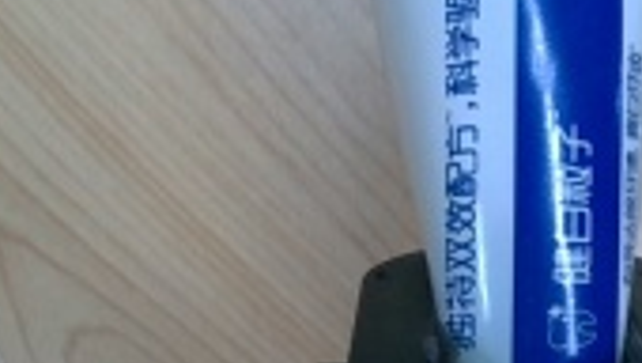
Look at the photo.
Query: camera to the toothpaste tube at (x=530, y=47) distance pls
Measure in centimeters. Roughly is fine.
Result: 8 centimeters
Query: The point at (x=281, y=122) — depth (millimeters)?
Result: 187 millimeters
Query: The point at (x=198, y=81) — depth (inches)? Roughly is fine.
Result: 8 inches
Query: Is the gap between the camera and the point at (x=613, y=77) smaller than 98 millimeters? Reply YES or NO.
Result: YES
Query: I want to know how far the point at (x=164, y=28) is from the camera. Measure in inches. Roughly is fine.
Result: 8 inches
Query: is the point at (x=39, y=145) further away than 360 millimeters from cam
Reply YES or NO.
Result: NO
